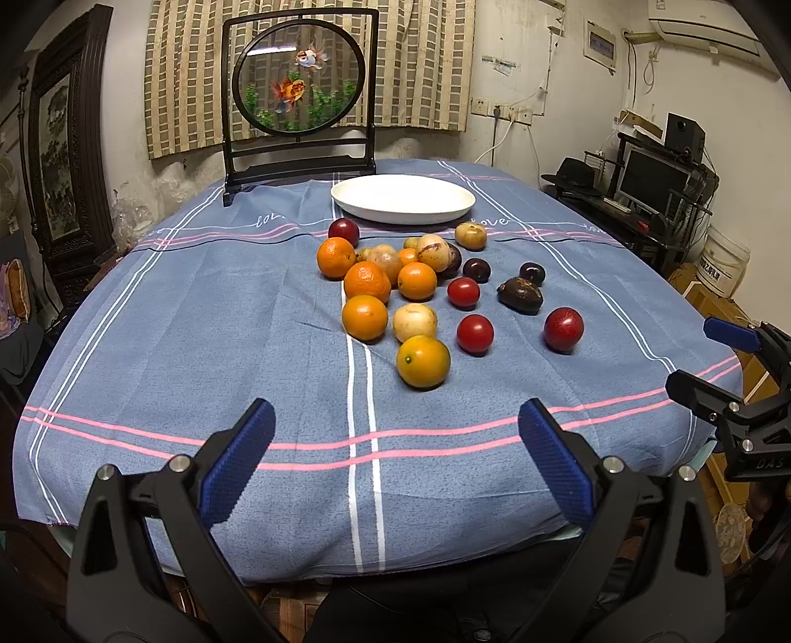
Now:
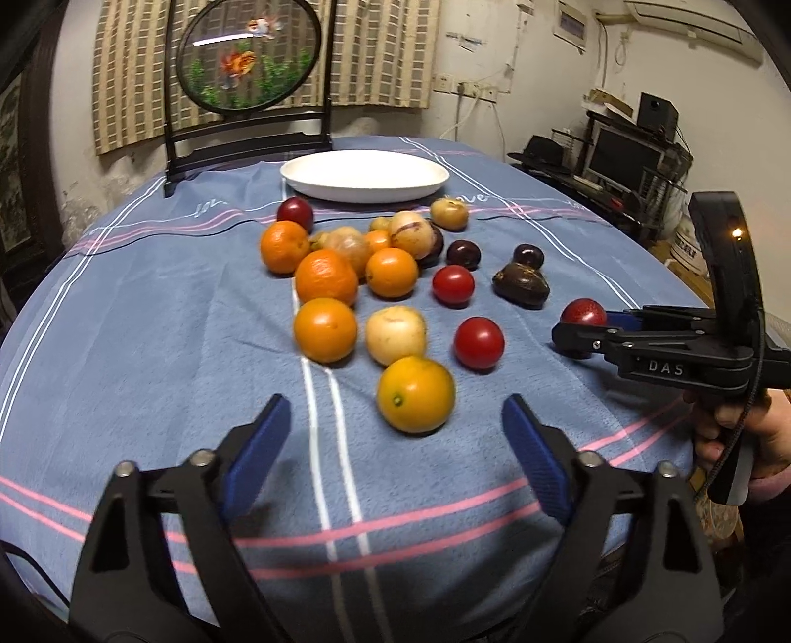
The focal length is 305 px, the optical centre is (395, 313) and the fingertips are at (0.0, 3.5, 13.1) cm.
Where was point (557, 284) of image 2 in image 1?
[553, 296]
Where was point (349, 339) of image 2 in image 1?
[381, 324]
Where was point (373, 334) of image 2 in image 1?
[397, 321]
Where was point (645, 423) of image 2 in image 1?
[606, 404]
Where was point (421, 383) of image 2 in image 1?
[425, 350]
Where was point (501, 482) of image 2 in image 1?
[473, 423]
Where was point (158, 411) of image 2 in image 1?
[234, 367]
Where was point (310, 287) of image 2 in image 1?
[354, 288]
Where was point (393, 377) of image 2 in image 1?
[406, 346]
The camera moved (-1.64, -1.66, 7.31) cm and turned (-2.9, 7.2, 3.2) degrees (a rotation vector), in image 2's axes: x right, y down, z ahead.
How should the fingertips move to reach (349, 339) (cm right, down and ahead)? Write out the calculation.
In image 1: (381, 324)
Lens distortion: small
Without the rotation = (381, 324) rotated by (2.9, -7.2, -3.2) degrees = (342, 310)
Disparity in y = 310 − 339 = -29 px
Pixels from centre = 310 − 313 = -3 px
Depth = (focal length × move down − pixels from centre × move ahead) / disparity = (305 × (-1.66) − (-3) × 7.31) / (-29) = (-506.3 − (-21.93)) / (-29) = -484.37 / (-29) = 16.7 cm
Right of the camera = (x − centre x) × depth / focal length = (349 − 395) × 16.7 / 305 = -2.5 cm
Down from the camera = (y − centre y) × depth / focal length = (339 − 313) × 16.7 / 305 = 1.4 cm
From the fingertips = (right, down, depth) − fingertips = (-2.5, 1.4, 16.7) − (0.0, 3.5, 13.1) = (-2.5, -2.1, 3.6) cm
Would the fingertips close on that exact spot? no
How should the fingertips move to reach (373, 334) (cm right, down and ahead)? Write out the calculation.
In image 1: (397, 321)
Lens distortion: small
Without the rotation = (397, 321) rotated by (2.9, -7.2, -3.2) degrees = (359, 307)
Disparity in y = 307 − 334 = -27 px
Pixels from centre = 307 − 313 = -6 px
Depth = (focal length × move down − pixels from centre × move ahead) / disparity = (305 × (-1.66) − (-6) × 7.31) / (-27) = (-506.3 − (-43.86)) / (-27) = -462.44 / (-27) = 17.1 cm
Right of the camera = (x − centre x) × depth / focal length = (373 − 395) × 17.1 / 305 = -1.2 cm
Down from the camera = (y − centre y) × depth / focal length = (334 − 313) × 17.1 / 305 = 1.2 cm
From the fingertips = (right, down, depth) − fingertips = (-1.2, 1.2, 17.1) − (0.0, 3.5, 13.1) = (-1.2, -2.3, 4.0) cm
Would the fingertips close on that exact spot? no
